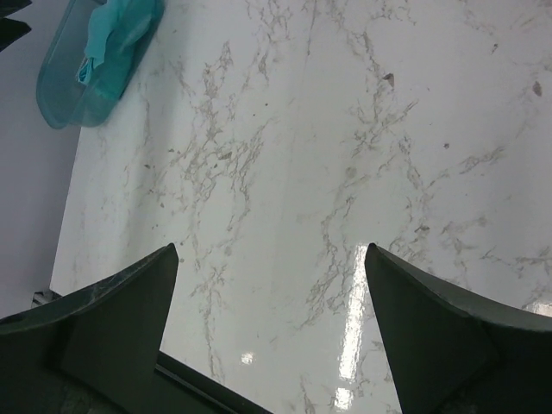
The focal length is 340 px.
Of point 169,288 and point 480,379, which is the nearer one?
point 480,379

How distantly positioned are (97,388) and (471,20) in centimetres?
40.0

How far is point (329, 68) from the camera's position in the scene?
1.324 feet

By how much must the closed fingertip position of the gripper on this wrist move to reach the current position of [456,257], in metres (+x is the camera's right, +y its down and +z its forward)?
(0.164, 0.023, 0.148)

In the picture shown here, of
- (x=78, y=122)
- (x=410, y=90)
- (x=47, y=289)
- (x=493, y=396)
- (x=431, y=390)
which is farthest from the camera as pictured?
(x=47, y=289)

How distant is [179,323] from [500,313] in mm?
471

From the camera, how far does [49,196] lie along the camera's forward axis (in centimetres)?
77.2

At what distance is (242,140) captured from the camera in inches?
18.37

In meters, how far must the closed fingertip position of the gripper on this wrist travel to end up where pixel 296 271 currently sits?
0.247

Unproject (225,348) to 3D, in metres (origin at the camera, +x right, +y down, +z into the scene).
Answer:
(-0.063, 0.181, 0.431)

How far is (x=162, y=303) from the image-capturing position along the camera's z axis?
130mm

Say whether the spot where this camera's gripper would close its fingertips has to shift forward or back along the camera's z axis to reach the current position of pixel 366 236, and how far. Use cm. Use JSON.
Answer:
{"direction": "forward", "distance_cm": 19.9}

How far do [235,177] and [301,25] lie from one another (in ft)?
0.713

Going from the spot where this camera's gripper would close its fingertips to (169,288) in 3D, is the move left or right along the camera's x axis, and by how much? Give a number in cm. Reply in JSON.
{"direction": "left", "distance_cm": 4.2}

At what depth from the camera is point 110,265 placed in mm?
610

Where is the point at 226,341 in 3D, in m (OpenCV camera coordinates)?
(-0.062, 0.173, 0.432)

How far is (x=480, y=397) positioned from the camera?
0.069 metres

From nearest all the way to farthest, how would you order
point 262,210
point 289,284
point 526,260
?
point 526,260, point 289,284, point 262,210

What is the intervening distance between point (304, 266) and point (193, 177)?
0.233 meters

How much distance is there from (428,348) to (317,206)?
297 mm

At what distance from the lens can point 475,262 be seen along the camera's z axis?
0.947ft

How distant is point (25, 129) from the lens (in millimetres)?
724

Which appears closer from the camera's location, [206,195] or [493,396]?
[493,396]

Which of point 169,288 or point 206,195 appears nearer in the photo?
point 169,288

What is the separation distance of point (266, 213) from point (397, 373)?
1.043 ft

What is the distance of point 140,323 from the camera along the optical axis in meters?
0.109

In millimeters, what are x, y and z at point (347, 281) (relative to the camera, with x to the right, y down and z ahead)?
(76, 77, 352)
